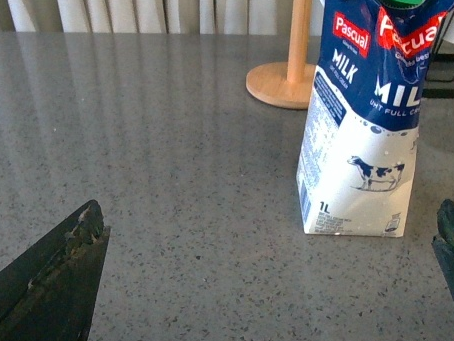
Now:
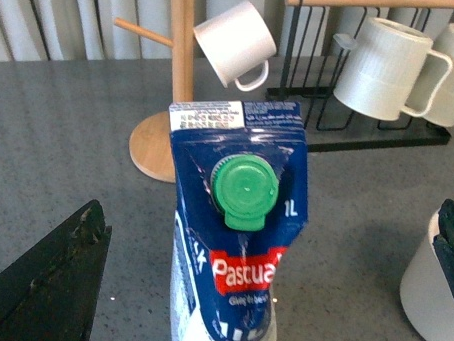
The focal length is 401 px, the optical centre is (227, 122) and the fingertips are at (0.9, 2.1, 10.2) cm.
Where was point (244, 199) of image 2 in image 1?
out of view
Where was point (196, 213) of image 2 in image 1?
out of view
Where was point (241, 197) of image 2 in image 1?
out of view
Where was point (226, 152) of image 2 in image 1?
out of view
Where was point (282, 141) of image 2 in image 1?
out of view
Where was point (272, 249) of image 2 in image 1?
[432, 18]
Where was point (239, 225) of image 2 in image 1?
out of view
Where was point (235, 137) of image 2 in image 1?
out of view
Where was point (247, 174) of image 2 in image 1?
out of view
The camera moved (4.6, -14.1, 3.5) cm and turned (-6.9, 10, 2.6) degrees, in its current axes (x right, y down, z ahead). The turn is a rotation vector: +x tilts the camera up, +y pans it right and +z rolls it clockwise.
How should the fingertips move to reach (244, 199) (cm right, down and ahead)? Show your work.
Match in image 1: out of view, so can't triangulate
Depth ≈ 18.1 cm
Right of the camera = (x − centre x) × depth / focal length = (244 − 227) × 18.1 / 401 = 0.8 cm
Down from the camera = (y − centre y) × depth / focal length = (199 − 122) × 18.1 / 401 = 3.5 cm
Offset = (right, down, depth) − fingertips = (0.8, 3.5, 18.1) − (0.9, 2.1, 10.2) = (-0.1, 1.4, 7.9) cm
Between the fingers? no
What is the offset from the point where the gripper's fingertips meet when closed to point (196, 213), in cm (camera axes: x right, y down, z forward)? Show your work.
Match in image 1: out of view, so can't triangulate
Depth ≈ 17.8 cm
Right of the camera = (x − centre x) × depth / focal length = (196 − 227) × 17.8 / 401 = -1.4 cm
Down from the camera = (y − centre y) × depth / focal length = (213 − 122) × 17.8 / 401 = 4.0 cm
Offset = (right, down, depth) − fingertips = (-1.4, 4.0, 17.8) − (0.9, 2.1, 10.2) = (-2.3, 1.9, 7.6) cm
Between the fingers? no
